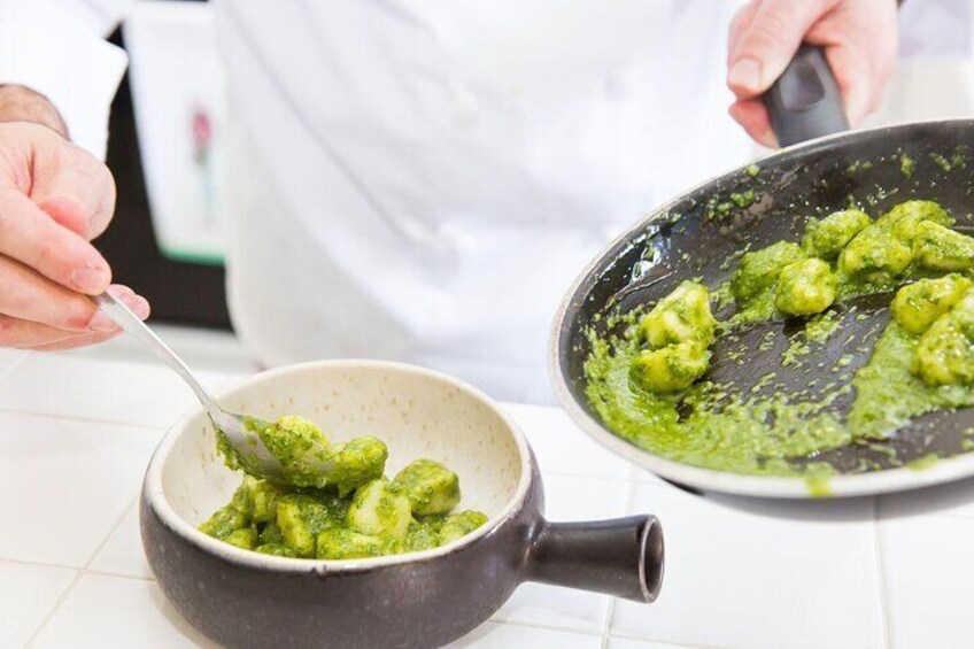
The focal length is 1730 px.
The estimated depth of the dark brown bowl exterior located at (344, 593) from the camera is 0.672 m.
